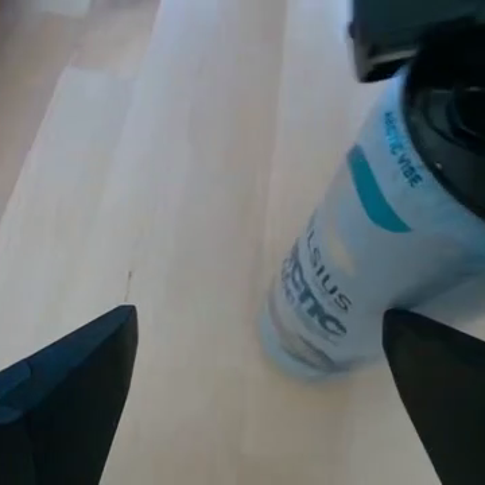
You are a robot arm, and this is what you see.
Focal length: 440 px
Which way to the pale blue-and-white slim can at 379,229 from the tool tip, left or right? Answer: Right
